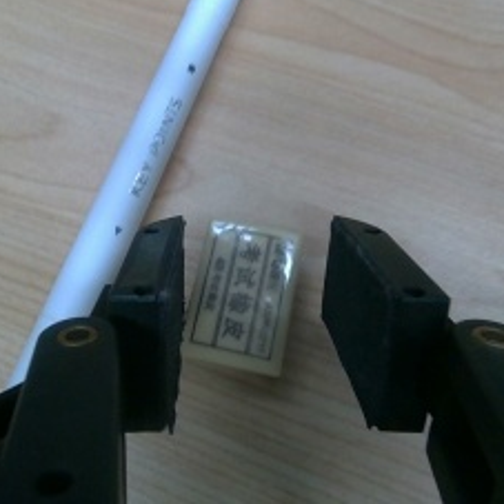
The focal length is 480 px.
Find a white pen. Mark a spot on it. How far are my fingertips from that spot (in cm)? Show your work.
Where the fingertips would meet: at (246, 265), depth ≈ 11.2 cm
White pen: at (154, 160), depth ≈ 12.0 cm
Ahead = object depth - fingertip depth = 12.0 - 11.2 = 0.8 cm
Right of the fingertips ≈ -2.2 cm
Down from the fingertips ≈ -2.5 cm
Straight-line distance = sqrt(ahead^2 + right^2 + down^2) = sqrt(0.8^2 + (-2.2)^2 + (-2.5)^2) = 3.4 cm
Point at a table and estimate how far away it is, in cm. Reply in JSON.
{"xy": [458, 105], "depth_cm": 13.1}
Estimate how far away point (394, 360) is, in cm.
7.3
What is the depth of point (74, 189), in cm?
12.9
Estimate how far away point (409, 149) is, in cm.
12.8
